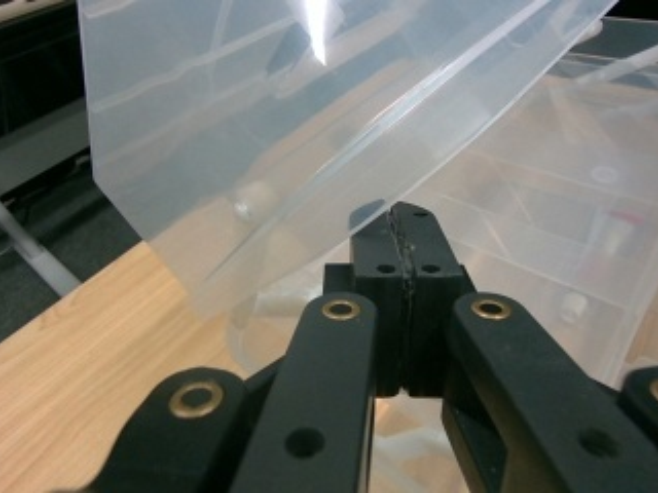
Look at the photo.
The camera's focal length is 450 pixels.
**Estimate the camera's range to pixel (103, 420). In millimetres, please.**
316 millimetres.

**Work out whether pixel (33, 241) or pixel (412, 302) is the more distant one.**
Pixel (33, 241).

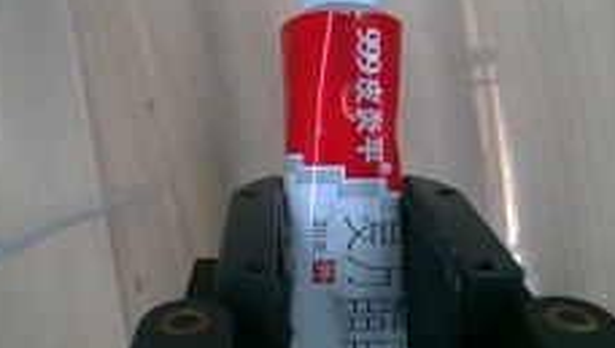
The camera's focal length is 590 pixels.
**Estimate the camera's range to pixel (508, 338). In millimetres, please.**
72 millimetres.

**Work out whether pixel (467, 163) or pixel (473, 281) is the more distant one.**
Pixel (467, 163).

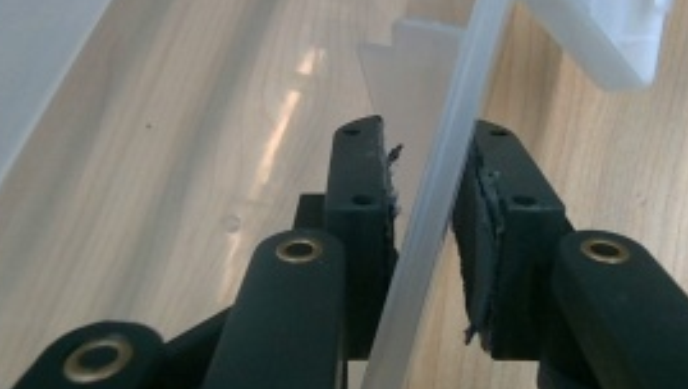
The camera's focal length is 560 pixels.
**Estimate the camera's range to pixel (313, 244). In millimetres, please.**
78 millimetres.

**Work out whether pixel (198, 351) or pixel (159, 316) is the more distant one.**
Pixel (159, 316).

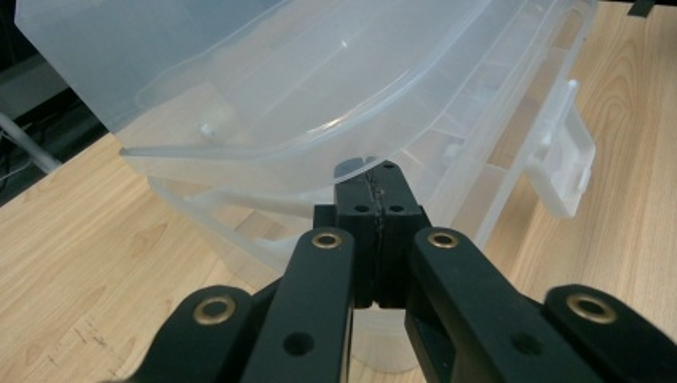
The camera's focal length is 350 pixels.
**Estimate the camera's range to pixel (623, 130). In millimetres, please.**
310 millimetres.

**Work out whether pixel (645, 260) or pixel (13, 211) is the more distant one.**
Pixel (13, 211).

